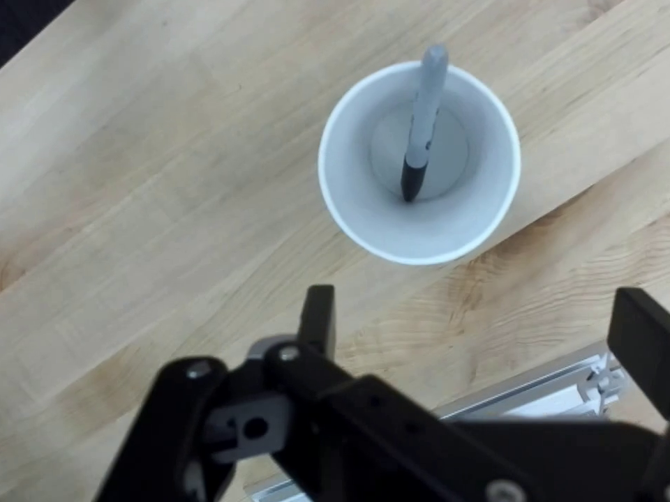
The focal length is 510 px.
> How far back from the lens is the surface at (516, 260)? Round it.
Around 33 centimetres
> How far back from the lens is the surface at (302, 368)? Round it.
Around 11 centimetres
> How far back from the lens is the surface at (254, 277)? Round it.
Around 36 centimetres
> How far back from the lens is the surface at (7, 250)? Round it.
Around 39 centimetres
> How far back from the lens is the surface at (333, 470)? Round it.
Around 10 centimetres
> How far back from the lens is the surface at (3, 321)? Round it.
Around 40 centimetres
